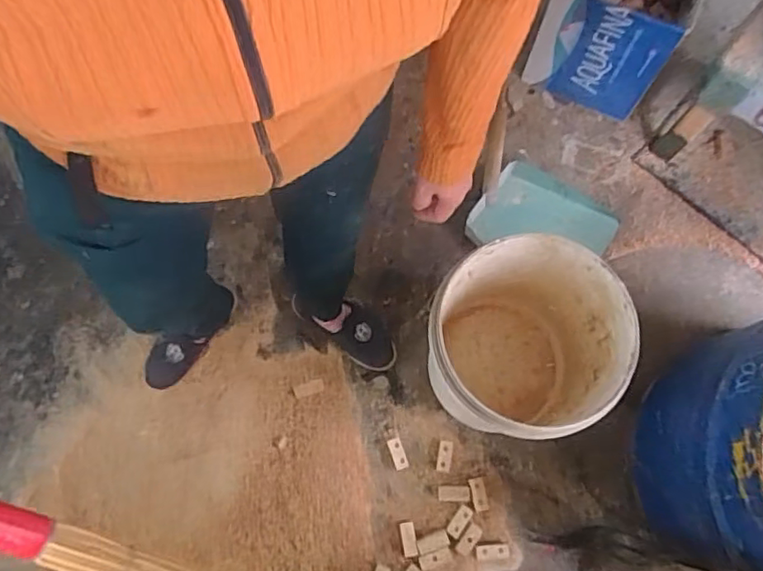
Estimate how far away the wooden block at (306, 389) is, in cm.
123.7
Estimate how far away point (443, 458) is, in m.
1.203
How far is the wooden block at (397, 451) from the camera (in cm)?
120.6
